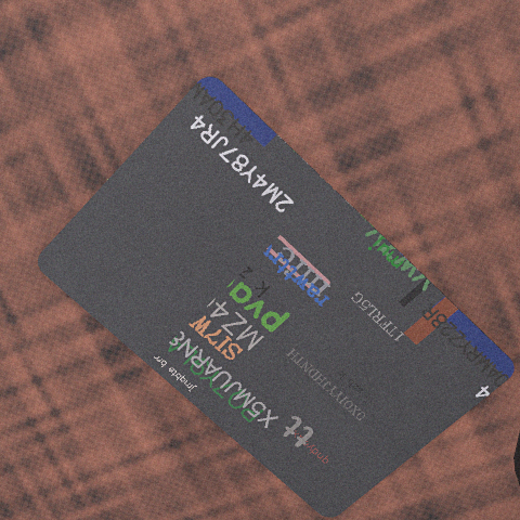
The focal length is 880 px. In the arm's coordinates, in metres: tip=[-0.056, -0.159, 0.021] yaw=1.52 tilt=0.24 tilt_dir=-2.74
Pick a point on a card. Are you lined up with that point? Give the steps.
Card: pixel (272, 302)
Going straight down, the gripper lands at: (253, 293)
Offset right in the image ≈ 0.003 m
Offset up in the image ≈ -0.002 m
Image right, in the arm's axes = (cos(yaw), sin(yaw)) = (cos(1.52), sin(1.52)) = (0.051, 0.999)
Image up, in the arm's axes = (-sin(yaw), cos(yaw)) = (-0.999, 0.051)
Move = offset right × image right + offset up × image up = 0.003 × (0.051, 0.999) + (-0.002) × (-0.999, 0.051) = (0.002, 0.003) m
Goal = tip + move = (-0.056, -0.159) + (0.002, 0.003) = (-0.054, -0.156) m
Length of the move = √(0.002² + 0.003²) = 0.004 m
Lined up (within 0.02 m)? 0.004 < 0.02, so yes
